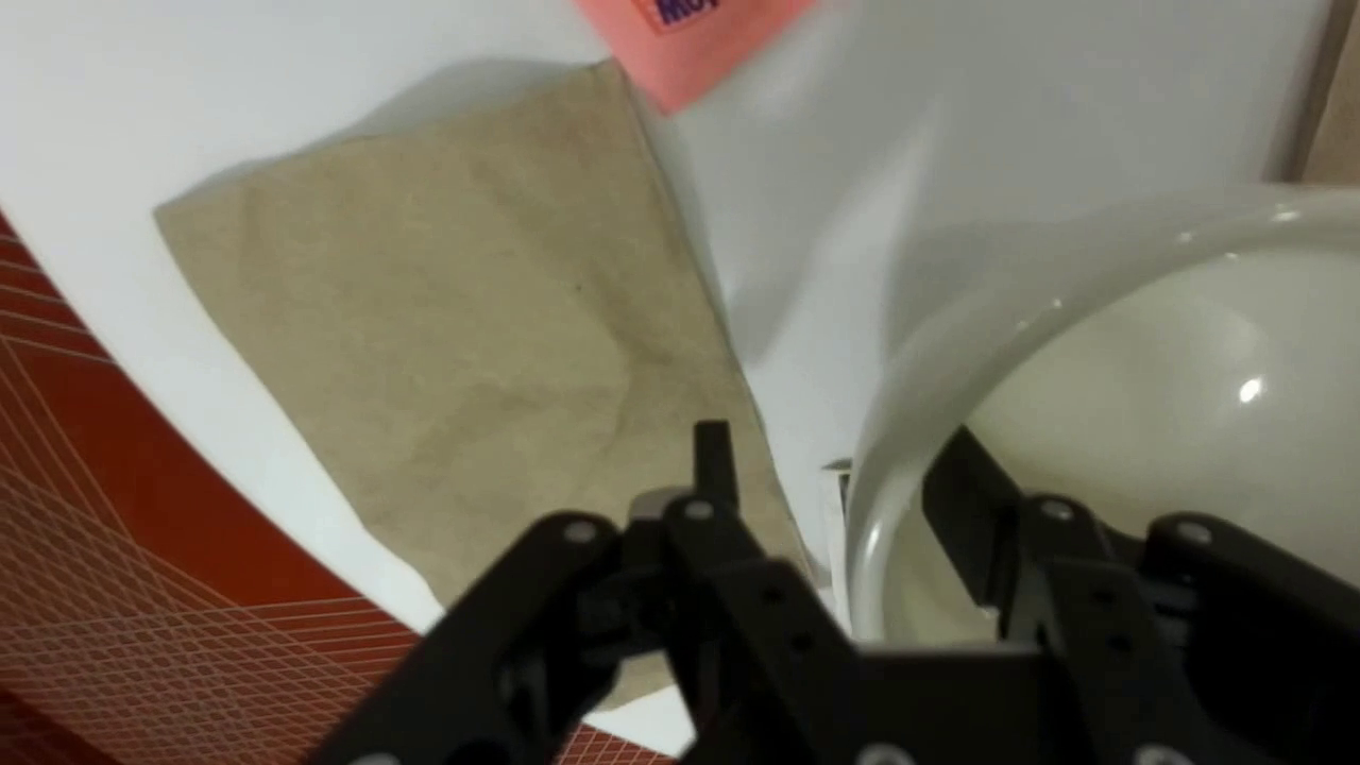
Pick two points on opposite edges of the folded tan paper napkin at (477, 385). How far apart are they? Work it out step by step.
Physical size ≈ 10.2 cm
Edge pixels: (313, 449), (710, 295)
Size in pixels = sqrt((710 - 313)^2 + (449 - 295)^2) = 426 px
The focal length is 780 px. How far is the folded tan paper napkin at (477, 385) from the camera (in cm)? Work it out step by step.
Distance = focal length * physical size / size in pixels = 780 * 10.2 / 426 = 18.7 cm
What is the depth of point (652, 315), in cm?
17.6
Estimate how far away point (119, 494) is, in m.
0.474
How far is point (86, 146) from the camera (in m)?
0.143
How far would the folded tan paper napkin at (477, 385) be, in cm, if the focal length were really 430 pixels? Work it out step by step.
Distance = focal length * physical size / size in pixels = 430 * 10.2 / 426 = 10.3 cm
